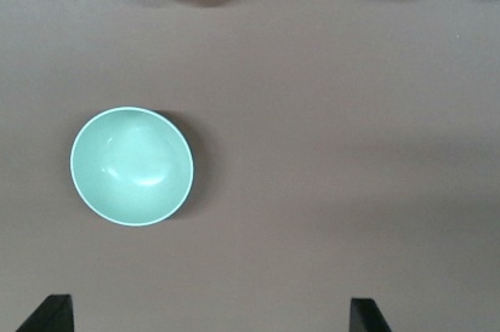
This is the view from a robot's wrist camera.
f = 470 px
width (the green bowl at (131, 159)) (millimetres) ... 135
